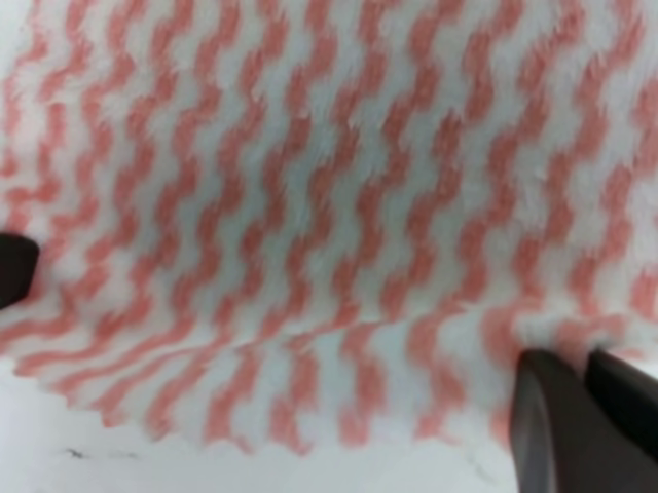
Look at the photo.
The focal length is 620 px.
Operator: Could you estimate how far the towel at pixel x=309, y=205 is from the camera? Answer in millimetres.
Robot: 166 mm
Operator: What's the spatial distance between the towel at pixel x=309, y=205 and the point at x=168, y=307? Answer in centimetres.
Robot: 5.1 cm
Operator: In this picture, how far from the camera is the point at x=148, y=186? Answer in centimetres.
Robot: 17.4 cm
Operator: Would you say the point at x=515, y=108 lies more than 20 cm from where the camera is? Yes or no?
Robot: No
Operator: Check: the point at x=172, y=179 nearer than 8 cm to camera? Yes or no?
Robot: No
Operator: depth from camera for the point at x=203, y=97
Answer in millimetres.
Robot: 169 mm
